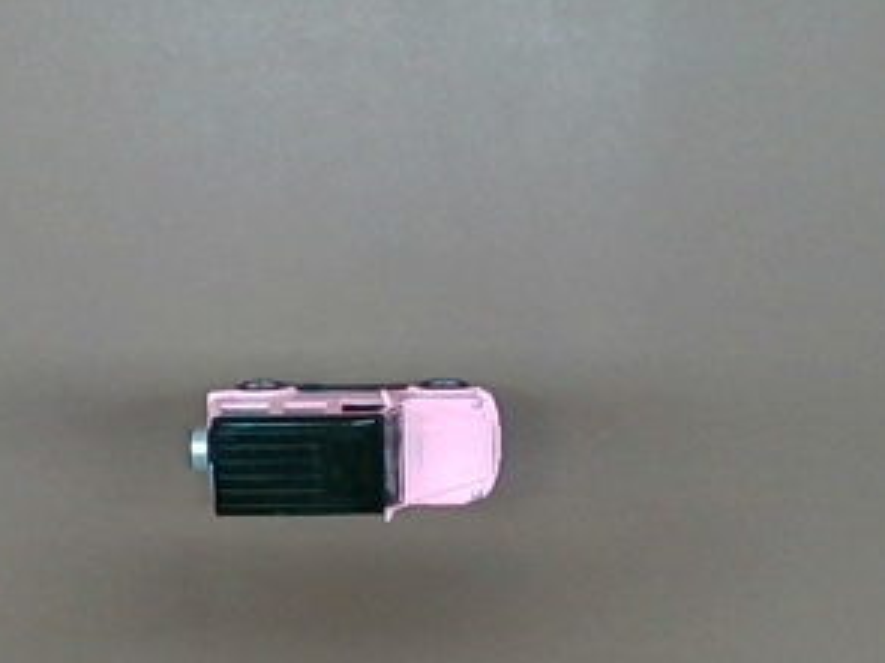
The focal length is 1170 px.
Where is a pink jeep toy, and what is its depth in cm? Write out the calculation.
Location: (385, 451)
Edges: (190, 452), (499, 447)
Apparent size = √((499 − 190)² + (452 − 447)²) = 309 px
Actual size ≈ 12.8 cm
Distance from the camera = focal length × actual size ÷ apparent size = 1170 × 12.8 ÷ 309 = 48.5 cm
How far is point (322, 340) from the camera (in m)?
0.513
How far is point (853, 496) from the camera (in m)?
0.516
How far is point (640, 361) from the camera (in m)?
0.509
